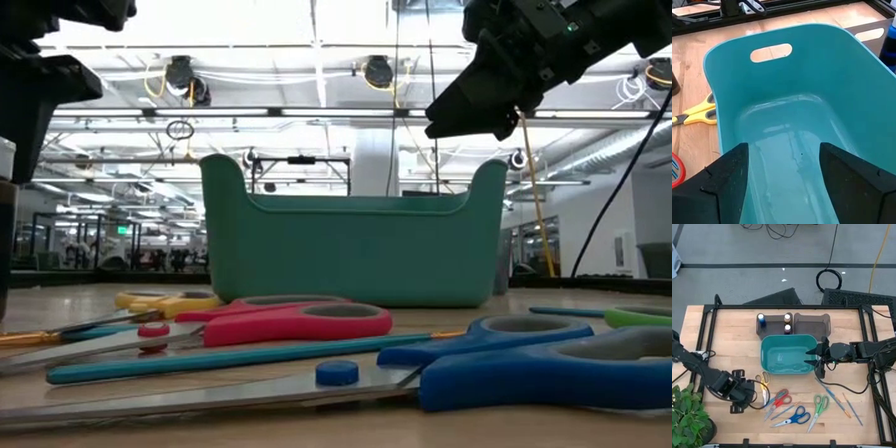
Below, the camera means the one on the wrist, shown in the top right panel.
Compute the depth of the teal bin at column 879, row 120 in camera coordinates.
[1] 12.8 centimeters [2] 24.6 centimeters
2
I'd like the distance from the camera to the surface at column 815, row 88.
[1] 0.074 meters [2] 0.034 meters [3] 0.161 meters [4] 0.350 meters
4
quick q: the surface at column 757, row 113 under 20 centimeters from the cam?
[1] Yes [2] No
2
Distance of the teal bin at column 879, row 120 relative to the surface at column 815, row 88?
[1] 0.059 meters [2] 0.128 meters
2
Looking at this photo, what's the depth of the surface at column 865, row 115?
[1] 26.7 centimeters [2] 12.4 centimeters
1
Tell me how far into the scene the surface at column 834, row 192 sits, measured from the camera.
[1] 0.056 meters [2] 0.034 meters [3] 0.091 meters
3
